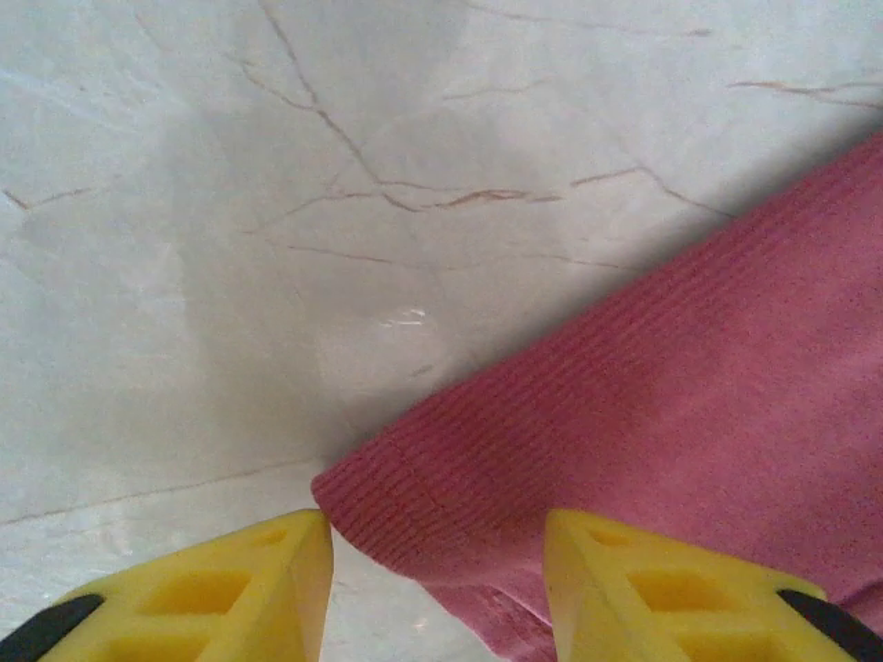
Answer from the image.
Pointing the TCP at the red cloth located at <704, 410> means moving it in the image up.
The fingertips would come level with the red cloth located at <704, 410> after a forward move of 1.7 centimetres.
In the photo, the red cloth located at <704, 410> is found to the right of the gripper.
